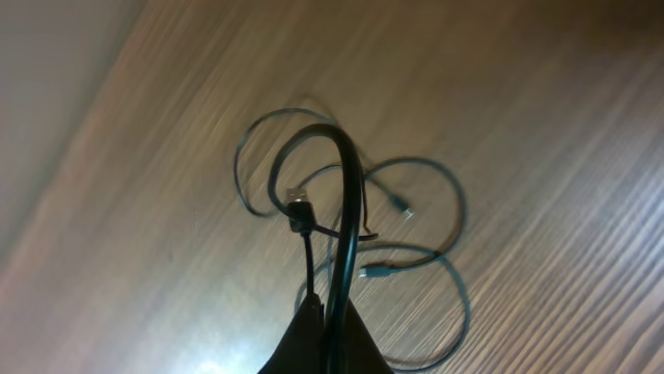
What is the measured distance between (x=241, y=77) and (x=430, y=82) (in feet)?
0.686

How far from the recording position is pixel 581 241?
0.300 metres

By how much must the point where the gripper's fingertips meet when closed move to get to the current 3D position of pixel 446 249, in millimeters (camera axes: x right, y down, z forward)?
(115, 27, 231)

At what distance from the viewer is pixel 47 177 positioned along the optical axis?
44.9cm

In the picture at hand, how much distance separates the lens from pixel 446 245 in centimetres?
32.7

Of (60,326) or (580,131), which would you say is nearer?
(580,131)

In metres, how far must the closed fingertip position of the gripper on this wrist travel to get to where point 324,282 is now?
0.268

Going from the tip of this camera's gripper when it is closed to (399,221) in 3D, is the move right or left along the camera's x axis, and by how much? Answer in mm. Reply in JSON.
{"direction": "right", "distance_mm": 72}

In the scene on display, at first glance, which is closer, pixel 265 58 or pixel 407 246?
pixel 407 246

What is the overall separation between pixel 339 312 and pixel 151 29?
0.465 meters

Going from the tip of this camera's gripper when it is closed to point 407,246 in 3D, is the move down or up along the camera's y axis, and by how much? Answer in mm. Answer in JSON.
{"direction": "down", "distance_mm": 25}

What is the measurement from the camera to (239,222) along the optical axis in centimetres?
38.0

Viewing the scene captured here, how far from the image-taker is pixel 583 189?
0.987ft

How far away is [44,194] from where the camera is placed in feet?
1.476

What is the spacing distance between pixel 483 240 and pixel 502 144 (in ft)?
0.303

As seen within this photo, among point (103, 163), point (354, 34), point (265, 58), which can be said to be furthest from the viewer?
point (103, 163)

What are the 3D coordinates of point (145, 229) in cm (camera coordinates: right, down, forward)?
(-22.4, 5.2, 40.9)

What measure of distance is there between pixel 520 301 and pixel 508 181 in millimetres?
112

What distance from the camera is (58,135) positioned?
0.438 m

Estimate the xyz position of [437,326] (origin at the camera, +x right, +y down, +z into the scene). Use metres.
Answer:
(0.106, 0.137, 0.326)

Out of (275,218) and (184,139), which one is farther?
(184,139)

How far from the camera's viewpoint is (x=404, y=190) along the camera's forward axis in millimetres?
338

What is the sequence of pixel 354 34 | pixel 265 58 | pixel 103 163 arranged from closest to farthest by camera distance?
pixel 354 34
pixel 265 58
pixel 103 163

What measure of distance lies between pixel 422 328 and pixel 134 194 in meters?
0.368

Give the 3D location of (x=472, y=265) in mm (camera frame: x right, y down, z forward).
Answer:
(138, 76, 321)

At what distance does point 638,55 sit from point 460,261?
0.240 metres

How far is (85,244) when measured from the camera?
0.430 meters
